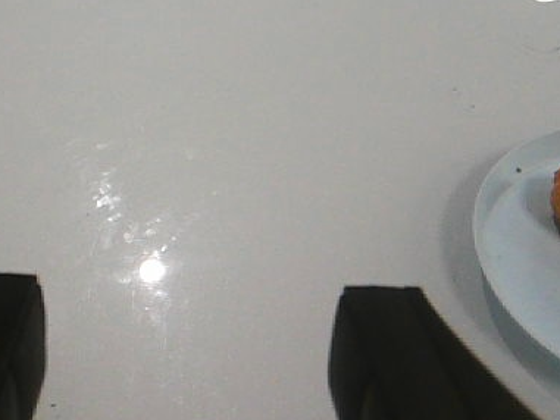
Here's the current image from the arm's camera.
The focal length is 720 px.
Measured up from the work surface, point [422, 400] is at 33.0 centimetres.
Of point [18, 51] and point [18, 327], point [18, 327] is higher.
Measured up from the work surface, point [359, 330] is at 32.2 centimetres.
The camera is 41.8 centimetres above the work surface.
